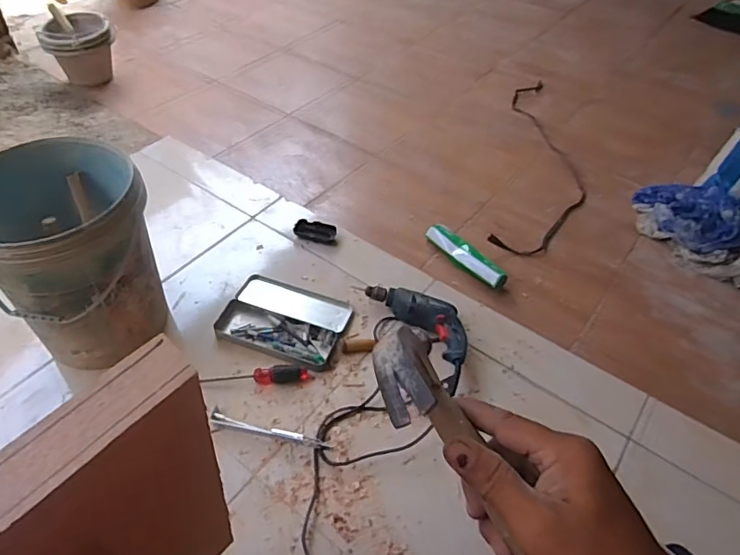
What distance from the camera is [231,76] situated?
2056mm

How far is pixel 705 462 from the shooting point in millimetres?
990

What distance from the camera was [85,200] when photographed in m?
1.00

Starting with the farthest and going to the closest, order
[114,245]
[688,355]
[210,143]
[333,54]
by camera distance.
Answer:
[333,54] > [210,143] > [688,355] > [114,245]

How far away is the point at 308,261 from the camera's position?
1277 mm

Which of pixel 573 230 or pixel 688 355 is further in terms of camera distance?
pixel 573 230

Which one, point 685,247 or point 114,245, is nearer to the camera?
point 114,245

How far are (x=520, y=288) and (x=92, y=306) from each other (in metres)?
0.98

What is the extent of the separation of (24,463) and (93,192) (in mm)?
899

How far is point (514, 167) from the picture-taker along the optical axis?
5.526ft

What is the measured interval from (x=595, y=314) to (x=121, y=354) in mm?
1064

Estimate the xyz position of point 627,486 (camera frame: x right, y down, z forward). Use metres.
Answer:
(0.461, 0.376, 0.969)

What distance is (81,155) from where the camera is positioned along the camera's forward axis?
98.8cm

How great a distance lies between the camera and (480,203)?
1546mm

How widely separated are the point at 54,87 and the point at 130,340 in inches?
54.73

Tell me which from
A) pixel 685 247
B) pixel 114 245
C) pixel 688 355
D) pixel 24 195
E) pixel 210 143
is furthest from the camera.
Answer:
pixel 210 143

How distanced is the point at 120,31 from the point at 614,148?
213.0 centimetres

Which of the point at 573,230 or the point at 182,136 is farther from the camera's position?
the point at 182,136

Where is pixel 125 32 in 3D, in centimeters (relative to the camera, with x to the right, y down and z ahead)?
(-110.4, -111.0, 226.5)

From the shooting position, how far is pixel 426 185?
1585mm

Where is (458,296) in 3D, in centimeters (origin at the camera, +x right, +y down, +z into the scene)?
(20.5, 4.4, 122.9)

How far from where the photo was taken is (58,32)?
1.77 metres

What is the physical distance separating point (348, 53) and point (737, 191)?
62.47 inches
